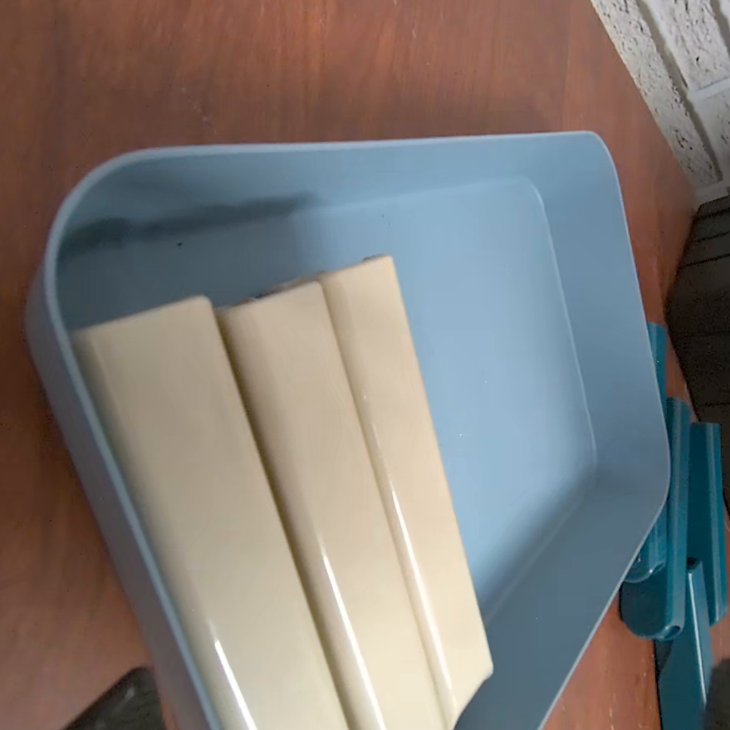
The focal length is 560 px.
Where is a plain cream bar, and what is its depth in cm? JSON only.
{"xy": [156, 368], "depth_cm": 10.2}
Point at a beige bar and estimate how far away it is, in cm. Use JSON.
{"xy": [278, 330], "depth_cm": 12.4}
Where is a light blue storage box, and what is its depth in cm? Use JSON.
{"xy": [493, 219], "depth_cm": 26.8}
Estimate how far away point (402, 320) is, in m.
0.156
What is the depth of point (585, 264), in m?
0.302
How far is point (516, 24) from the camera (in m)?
0.309
